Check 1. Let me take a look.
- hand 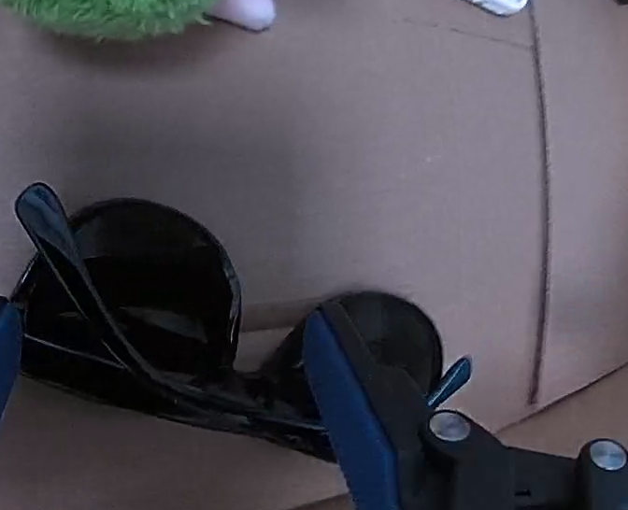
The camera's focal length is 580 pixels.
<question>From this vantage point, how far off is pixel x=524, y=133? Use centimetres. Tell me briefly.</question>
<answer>Roughly 25 cm from the viewpoint.</answer>
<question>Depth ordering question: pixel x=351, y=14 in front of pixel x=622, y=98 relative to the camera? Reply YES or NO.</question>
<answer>YES.</answer>
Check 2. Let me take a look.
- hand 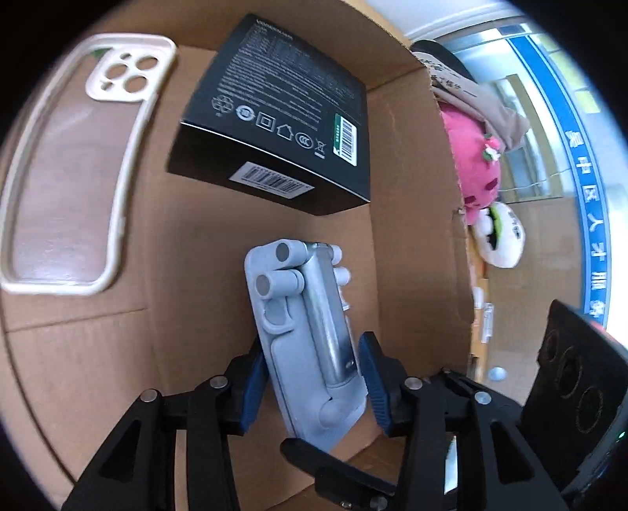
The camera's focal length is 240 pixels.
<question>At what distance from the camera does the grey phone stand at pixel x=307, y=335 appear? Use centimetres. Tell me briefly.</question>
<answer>It's about 11 cm away.</answer>
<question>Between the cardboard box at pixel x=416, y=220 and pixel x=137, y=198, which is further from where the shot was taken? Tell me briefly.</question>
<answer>The cardboard box at pixel x=416, y=220 is the farther one.</answer>
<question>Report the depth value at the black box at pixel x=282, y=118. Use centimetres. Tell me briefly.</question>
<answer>Close to 9 cm.</answer>
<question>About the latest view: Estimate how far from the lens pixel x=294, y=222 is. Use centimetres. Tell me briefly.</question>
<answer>Close to 15 cm.</answer>
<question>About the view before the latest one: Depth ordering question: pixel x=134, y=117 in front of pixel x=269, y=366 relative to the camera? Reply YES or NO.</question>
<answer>YES.</answer>
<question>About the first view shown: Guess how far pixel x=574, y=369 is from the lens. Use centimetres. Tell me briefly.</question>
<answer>Depth: 29 cm.</answer>
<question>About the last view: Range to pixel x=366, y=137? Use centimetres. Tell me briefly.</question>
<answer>13 cm or so.</answer>
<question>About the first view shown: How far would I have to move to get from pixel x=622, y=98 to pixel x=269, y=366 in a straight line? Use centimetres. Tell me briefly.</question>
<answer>roughly 26 cm</answer>
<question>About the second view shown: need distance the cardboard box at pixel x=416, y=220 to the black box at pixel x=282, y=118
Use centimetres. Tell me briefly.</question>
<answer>About 12 cm.</answer>
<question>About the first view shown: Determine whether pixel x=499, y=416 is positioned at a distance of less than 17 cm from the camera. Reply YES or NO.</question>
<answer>NO.</answer>
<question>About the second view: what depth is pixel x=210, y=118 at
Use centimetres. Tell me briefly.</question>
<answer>The camera is 7 cm from pixel x=210, y=118.</answer>
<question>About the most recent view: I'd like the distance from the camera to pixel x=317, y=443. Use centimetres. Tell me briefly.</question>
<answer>Its depth is about 9 cm.</answer>
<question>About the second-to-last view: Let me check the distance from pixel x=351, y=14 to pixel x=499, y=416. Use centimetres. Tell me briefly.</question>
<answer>Somewhere around 19 cm.</answer>
